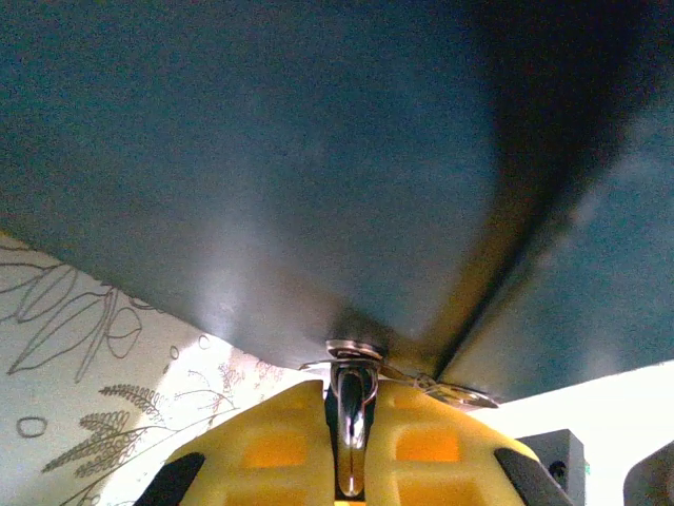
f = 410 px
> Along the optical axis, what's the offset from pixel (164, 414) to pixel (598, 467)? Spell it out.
forty-eight centimetres
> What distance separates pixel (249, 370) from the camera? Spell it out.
fourteen centimetres
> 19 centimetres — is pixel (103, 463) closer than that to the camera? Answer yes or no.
yes
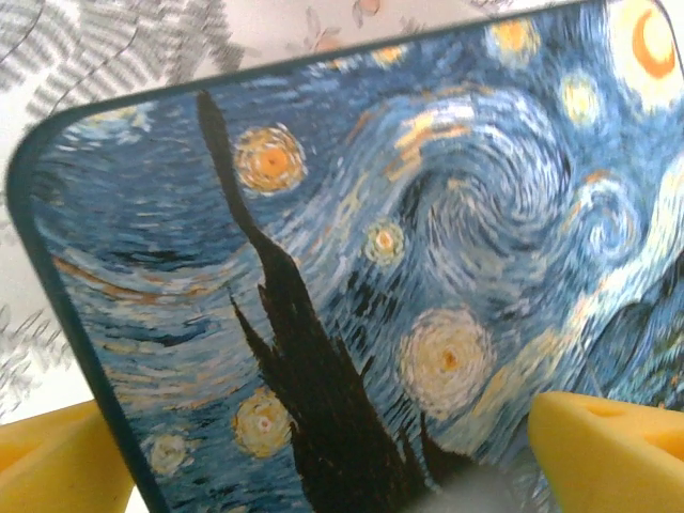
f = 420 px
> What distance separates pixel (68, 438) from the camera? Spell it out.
seven centimetres
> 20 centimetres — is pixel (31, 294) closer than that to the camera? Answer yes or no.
yes
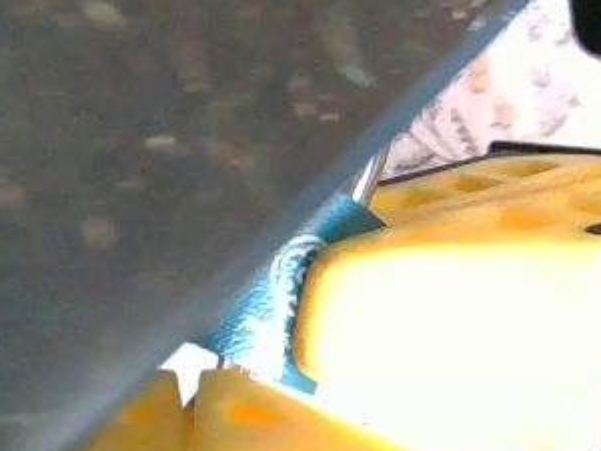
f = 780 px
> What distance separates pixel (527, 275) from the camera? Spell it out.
nine centimetres
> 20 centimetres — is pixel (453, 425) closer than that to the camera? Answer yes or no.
yes
